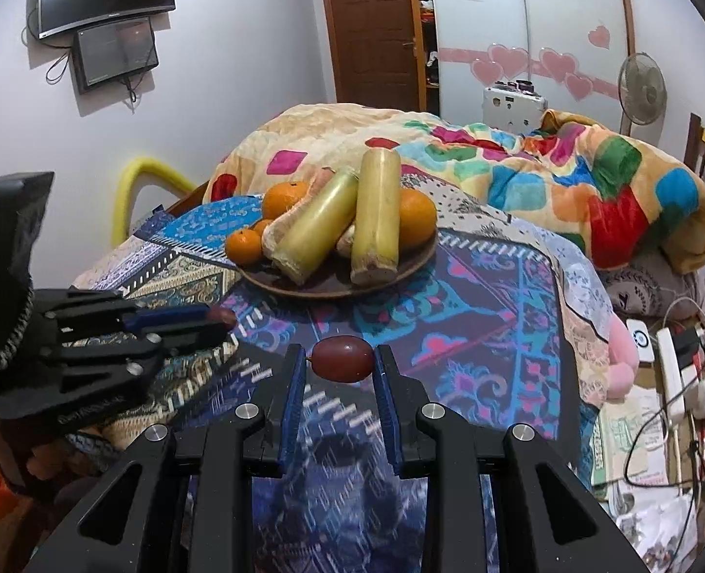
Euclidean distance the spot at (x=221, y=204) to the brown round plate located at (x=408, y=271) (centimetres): 33.3
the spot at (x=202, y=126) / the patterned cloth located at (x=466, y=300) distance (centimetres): 165.8
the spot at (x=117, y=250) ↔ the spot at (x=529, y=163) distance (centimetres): 95.9
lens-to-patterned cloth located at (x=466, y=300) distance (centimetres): 22.7
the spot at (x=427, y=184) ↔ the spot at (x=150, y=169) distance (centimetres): 125.6
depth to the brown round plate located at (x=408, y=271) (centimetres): 22.3
